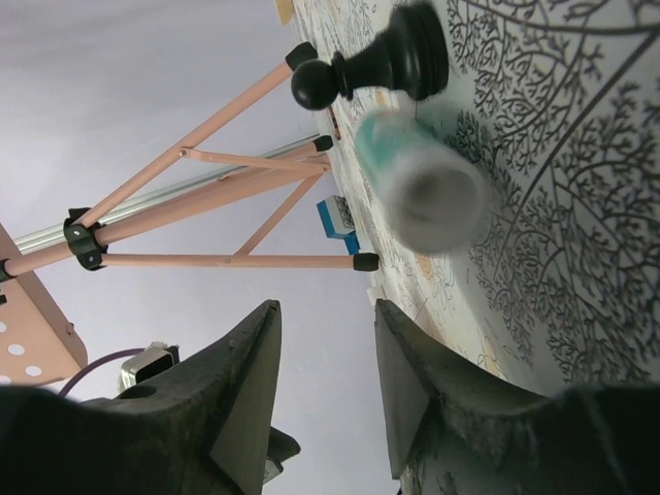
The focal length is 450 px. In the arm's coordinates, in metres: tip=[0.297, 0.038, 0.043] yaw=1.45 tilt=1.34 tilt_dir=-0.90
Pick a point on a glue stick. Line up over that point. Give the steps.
Glue stick: at (429, 186)
Where the gripper would land: (454, 264)
Offset right in the image ≈ -0.026 m
Offset up in the image ≈ 0.050 m
Image right, in the arm's axes = (cos(yaw), sin(yaw)) = (cos(1.45), sin(1.45)) = (0.121, 0.993)
Image up, in the arm's axes = (-sin(yaw), cos(yaw)) = (-0.993, 0.121)
Move = offset right · image right + offset up · image up = -0.026 · (0.121, 0.993) + 0.050 · (-0.993, 0.121) = (-0.053, -0.020) m
Target = tip + move = (0.297, 0.038) + (-0.053, -0.020) = (0.244, 0.018) m
Length of the move = √((-0.053)² + (-0.020)²) = 0.057 m
Lined up before the move (within 0.02 m)? 0.057 ≥ 0.02, so no
